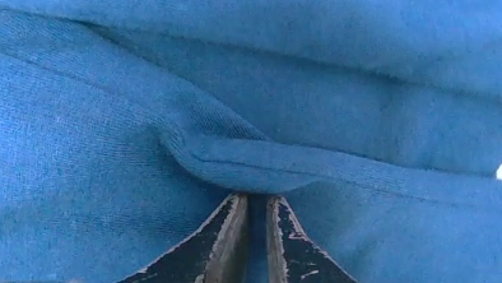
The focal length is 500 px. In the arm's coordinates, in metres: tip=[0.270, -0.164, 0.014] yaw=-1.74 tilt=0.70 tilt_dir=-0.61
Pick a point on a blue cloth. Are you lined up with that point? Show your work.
Blue cloth: pixel (252, 163)
Going straight down, the gripper lands at: (256, 205)
Error right in the image ≈ -0.001 m
Error up in the image ≈ 0.014 m
Image right, in the arm's axes = (cos(yaw), sin(yaw)) = (cos(-1.74), sin(-1.74)) = (-0.168, -0.986)
Image up, in the arm's axes = (-sin(yaw), cos(yaw)) = (0.986, -0.168)
Move = error right × image right + error up × image up = -0.001 × (-0.168, -0.986) + 0.014 × (0.986, -0.168) = (0.014, -0.001) m
New position = tip + move = (0.270, -0.164) + (0.014, -0.001) = (0.284, -0.165) m
Distance to move = √(0.014² + (-0.001)²) = 0.014 m
Lined up (within 0.02 m)? 0.014 < 0.02, so yes
